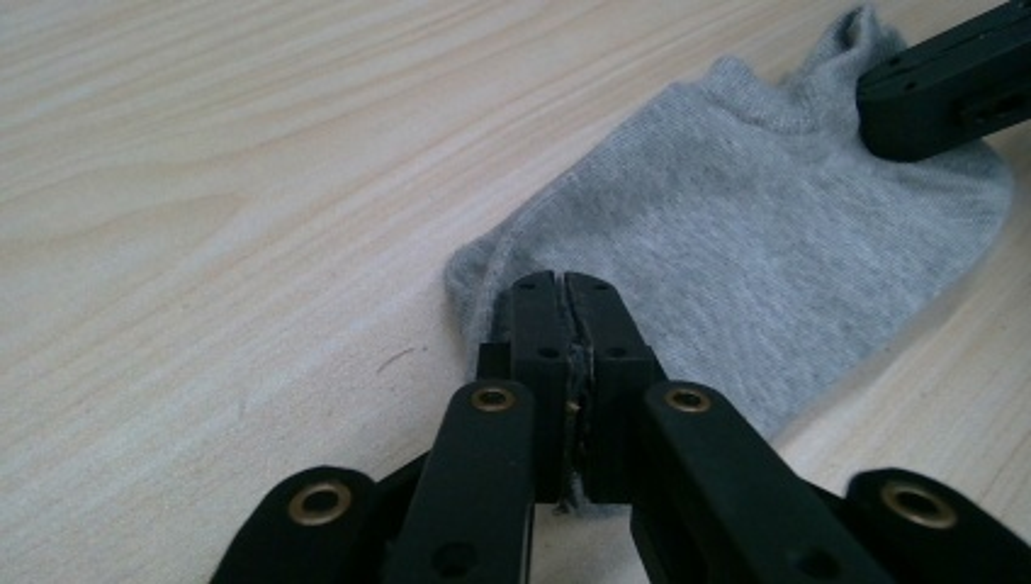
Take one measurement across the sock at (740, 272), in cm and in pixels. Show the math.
True span ≈ 7.3 cm
Opposite edges: (625, 123), (830, 388)
Span in pixels = √((830 − 625)² + (388 − 123)²) = 335 px
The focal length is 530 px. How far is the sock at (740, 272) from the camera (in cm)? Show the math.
Distance = focal length × true span ÷ span in pixels = 530 × 7.3 ÷ 335 = 11.5 cm
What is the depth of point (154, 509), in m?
0.096
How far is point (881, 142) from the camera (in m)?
0.146
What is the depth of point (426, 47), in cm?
16.6
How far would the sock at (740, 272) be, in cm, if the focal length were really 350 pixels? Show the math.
Distance = focal length × true span ÷ span in pixels = 350 × 7.3 ÷ 335 = 7.6 cm
